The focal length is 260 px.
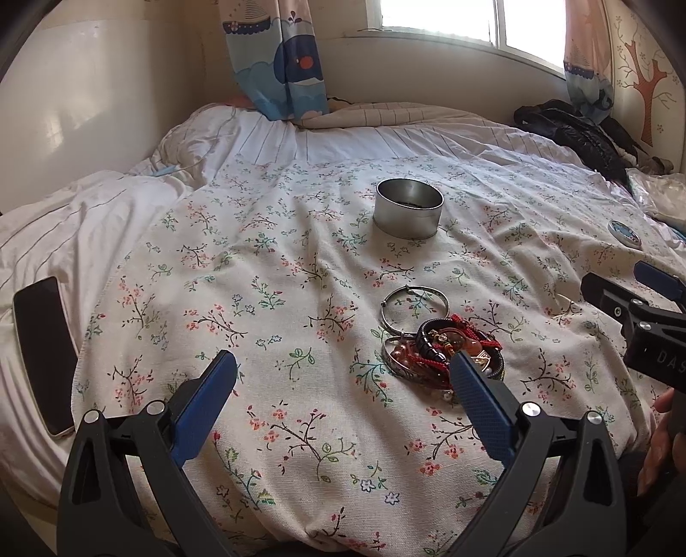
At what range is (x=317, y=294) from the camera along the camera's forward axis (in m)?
0.287

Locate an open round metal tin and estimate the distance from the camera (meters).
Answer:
(408, 212), 0.324 meters

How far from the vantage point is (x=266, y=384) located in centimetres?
19.6

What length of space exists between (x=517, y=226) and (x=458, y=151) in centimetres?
45.5

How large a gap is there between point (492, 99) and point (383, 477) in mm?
1410

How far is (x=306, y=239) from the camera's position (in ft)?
1.191

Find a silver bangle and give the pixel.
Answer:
[414,309]

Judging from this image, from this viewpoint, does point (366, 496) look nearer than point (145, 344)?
Yes

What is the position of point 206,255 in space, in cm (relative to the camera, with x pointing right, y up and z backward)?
(-18.3, 3.3, -32.7)

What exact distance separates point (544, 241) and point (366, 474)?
0.351 metres

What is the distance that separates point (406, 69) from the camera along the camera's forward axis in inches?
33.33

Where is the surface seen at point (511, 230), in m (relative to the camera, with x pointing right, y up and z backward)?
(0.251, 0.072, -0.324)

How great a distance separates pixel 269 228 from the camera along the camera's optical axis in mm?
364

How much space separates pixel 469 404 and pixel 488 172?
63.8cm

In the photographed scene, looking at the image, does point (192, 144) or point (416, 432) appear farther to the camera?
point (192, 144)

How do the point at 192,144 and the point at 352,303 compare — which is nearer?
the point at 352,303

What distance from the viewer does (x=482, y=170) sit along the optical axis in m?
0.555

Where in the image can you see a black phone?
(43,351)

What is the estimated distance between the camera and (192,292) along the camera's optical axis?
0.762ft

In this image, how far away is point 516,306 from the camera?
0.825 feet
